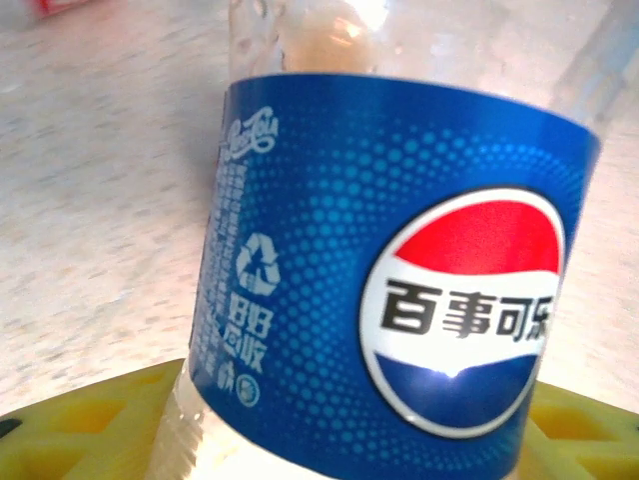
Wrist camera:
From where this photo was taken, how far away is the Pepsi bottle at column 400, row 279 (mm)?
53 mm.

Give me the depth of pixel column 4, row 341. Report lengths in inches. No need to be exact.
7 in.

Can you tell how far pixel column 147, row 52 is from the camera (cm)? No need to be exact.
20 cm.

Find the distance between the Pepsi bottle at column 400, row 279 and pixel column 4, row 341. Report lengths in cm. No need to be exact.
19 cm.

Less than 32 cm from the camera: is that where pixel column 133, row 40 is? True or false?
True.

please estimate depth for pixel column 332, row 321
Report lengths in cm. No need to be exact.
5 cm.

